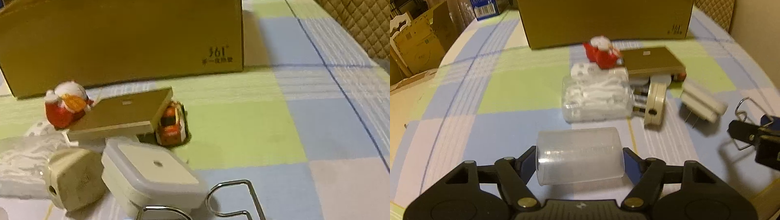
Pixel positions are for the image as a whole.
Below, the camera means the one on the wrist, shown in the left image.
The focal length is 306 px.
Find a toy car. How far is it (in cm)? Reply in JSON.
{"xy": [173, 122], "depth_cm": 27.6}
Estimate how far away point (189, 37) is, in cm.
33.1
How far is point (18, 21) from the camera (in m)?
0.300
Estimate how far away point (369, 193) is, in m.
0.217
